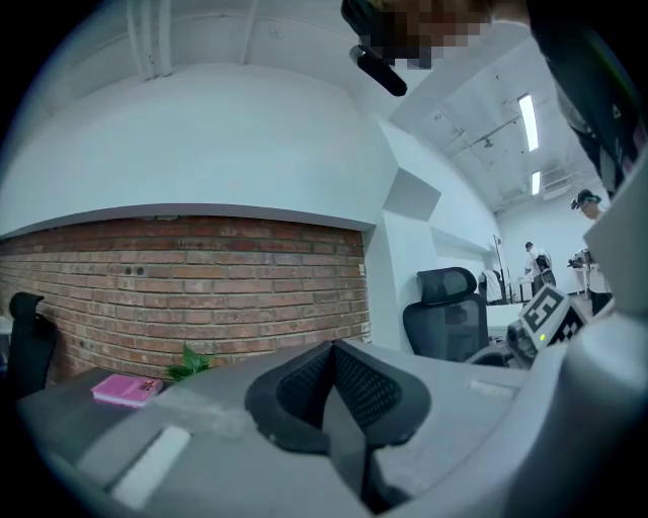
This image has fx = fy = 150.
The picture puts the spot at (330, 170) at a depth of 679mm.
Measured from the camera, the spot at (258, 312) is 554mm away.
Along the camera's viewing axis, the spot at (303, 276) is 660mm out.
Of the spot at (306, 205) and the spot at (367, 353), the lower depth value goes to the spot at (367, 353).
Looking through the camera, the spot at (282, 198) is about 549mm away.
